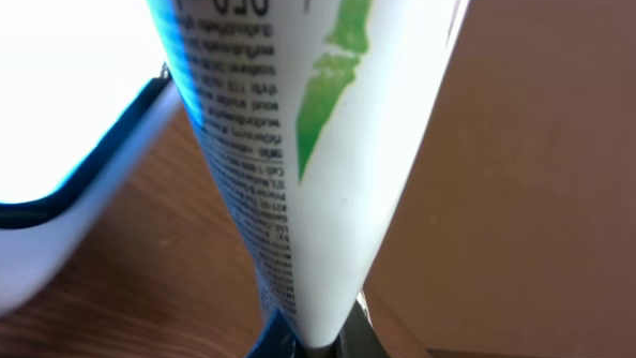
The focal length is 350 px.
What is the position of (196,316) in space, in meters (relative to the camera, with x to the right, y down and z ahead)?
(-0.073, 0.082, 0.208)

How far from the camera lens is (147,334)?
179 mm

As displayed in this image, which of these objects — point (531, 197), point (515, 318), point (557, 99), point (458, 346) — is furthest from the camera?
point (458, 346)

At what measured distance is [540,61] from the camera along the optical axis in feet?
0.63

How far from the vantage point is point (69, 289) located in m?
0.15

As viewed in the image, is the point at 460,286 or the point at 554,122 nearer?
the point at 554,122

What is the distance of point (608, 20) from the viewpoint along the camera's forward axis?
0.17 m

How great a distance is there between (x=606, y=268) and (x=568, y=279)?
1.66 inches

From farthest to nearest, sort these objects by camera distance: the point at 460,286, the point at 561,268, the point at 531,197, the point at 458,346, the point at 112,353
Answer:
the point at 458,346
the point at 460,286
the point at 561,268
the point at 531,197
the point at 112,353

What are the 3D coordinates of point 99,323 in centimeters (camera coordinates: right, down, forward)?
(-10.1, 6.7, 16.0)

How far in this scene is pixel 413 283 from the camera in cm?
46.5

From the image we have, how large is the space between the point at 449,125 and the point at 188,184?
0.583 ft

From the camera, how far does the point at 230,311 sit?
9.15 inches

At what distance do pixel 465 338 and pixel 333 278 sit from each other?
2.155 feet

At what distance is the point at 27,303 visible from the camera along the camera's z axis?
5.44 inches

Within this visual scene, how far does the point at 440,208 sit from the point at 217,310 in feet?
0.69

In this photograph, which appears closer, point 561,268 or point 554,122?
point 554,122

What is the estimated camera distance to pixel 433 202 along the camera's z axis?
12.30 inches

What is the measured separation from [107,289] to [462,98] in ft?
0.74

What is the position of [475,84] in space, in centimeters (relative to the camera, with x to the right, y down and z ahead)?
(9.6, -5.7, 20.9)

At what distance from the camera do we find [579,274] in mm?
381

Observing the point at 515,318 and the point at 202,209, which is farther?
the point at 515,318

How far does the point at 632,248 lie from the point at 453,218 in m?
0.17
